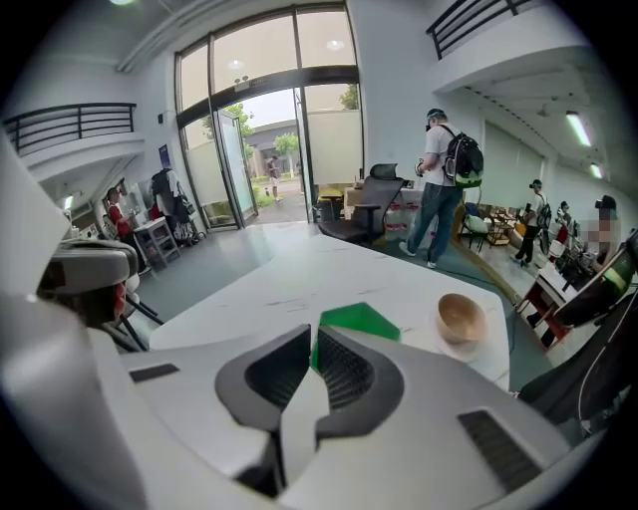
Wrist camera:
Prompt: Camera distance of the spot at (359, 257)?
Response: around 0.49 m

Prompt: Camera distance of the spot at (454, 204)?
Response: around 1.17 m

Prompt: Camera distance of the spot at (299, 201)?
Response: around 3.04 m

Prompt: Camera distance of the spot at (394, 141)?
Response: around 1.85 m

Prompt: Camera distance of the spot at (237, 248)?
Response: around 2.29 m

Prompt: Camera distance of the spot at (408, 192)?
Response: around 1.84 m

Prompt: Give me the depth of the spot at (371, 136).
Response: around 1.87 m

